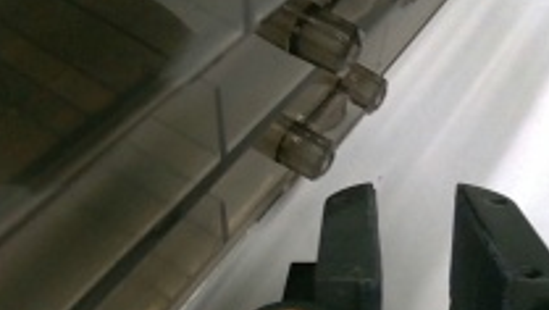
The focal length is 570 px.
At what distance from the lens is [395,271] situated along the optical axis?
0.438 ft

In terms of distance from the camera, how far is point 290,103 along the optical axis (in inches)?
4.80

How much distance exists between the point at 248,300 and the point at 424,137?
0.067 metres

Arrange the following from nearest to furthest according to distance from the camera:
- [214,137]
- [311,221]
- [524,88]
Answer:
[214,137] < [311,221] < [524,88]

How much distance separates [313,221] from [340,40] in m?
0.054

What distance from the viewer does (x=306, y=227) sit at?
14.0cm

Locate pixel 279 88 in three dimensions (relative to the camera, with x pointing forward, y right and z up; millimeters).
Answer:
(114, 2, 13)

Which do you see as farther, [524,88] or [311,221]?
[524,88]

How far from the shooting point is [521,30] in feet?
0.609

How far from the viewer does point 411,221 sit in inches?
5.58

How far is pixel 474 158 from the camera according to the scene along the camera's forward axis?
15.4 centimetres

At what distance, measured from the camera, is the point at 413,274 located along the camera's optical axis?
133 millimetres

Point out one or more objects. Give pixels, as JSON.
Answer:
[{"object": "box", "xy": [6, 80]}]

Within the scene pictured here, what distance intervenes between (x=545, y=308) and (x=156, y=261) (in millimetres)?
69

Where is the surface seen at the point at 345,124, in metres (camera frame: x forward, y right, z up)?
(0.150, 0.019, 0.008)

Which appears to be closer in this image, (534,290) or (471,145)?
(534,290)

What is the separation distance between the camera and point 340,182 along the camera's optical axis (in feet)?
0.486
